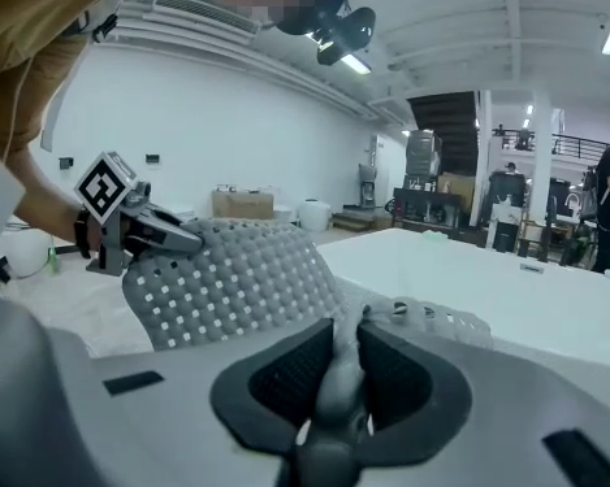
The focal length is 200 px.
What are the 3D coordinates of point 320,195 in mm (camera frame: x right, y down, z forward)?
(294, -956, 3829)

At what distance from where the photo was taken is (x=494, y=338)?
0.216 meters

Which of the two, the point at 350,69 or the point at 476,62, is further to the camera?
the point at 350,69

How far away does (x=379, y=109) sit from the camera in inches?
130.04

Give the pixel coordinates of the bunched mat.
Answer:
[340,381]

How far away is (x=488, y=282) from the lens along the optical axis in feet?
1.300

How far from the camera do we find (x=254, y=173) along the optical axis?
2.956m

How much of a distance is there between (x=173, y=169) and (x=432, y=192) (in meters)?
3.420

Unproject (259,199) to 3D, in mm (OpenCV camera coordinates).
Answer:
(-540, -508, 2294)

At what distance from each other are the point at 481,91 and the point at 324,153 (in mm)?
3191

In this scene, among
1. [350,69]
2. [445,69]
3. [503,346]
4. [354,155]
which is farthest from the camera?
[354,155]

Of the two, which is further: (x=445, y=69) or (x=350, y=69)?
(x=350, y=69)

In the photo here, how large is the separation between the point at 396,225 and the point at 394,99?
236.1 cm

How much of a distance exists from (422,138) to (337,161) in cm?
176.8

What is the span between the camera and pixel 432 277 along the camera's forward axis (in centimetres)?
45.4

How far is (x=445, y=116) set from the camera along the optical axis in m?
2.634

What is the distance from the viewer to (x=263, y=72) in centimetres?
236.1

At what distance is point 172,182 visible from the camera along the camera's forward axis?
2.331 m
